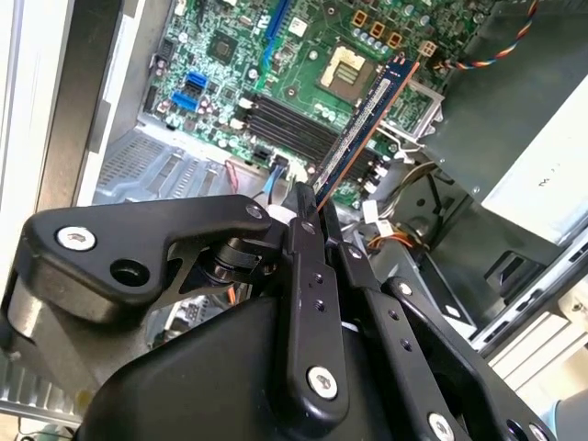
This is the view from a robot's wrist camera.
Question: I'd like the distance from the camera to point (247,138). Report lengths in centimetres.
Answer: 35.9 cm

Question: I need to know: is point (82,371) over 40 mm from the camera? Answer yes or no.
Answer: yes

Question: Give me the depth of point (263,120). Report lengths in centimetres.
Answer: 34.7 cm

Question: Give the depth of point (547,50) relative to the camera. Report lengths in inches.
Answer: 9.6 in

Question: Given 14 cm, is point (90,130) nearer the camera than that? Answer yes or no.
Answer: no

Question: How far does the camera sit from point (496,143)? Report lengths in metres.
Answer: 0.256 m

